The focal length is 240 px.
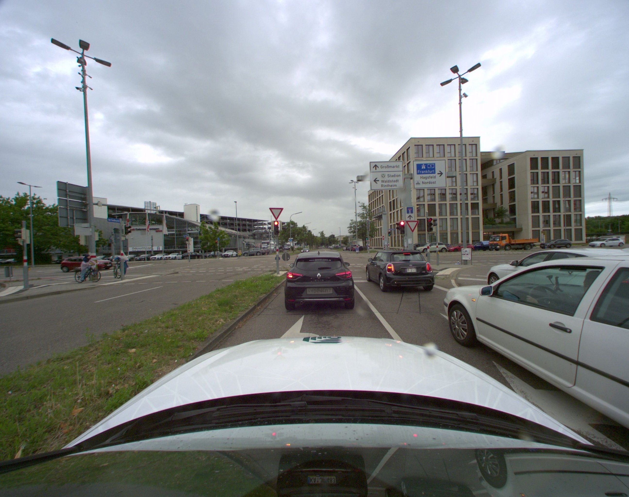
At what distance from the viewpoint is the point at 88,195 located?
14.9m

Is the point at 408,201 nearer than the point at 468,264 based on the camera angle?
No

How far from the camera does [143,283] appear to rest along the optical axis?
11818mm

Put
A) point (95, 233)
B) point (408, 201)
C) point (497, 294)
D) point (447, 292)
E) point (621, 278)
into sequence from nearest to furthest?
point (621, 278), point (497, 294), point (447, 292), point (95, 233), point (408, 201)

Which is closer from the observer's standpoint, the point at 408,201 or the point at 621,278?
the point at 621,278

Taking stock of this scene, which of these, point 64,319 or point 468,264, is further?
point 468,264

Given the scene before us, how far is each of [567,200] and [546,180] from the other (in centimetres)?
707

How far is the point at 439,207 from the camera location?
5638cm

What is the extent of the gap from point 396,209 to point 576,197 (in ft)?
138

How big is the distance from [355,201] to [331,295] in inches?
1681

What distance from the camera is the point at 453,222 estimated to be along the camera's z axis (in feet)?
186

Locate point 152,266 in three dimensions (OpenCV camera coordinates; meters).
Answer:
(-18.53, 2.15, 26.20)

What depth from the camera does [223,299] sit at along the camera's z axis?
6.16m

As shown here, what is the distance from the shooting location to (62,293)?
9693 millimetres

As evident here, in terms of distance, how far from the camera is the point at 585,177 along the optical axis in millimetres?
57908

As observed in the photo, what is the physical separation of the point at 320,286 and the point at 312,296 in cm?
29

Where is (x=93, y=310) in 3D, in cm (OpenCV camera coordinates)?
(-614, 169, 640)

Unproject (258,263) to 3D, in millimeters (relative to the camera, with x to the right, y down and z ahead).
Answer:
(-6082, 1676, 23734)

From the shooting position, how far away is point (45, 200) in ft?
138

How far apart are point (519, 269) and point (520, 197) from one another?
76117 mm

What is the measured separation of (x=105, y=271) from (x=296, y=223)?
37506 mm

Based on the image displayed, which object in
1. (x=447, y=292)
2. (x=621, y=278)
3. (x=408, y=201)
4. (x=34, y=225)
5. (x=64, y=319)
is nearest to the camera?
(x=621, y=278)

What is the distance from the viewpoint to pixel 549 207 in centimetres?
5793
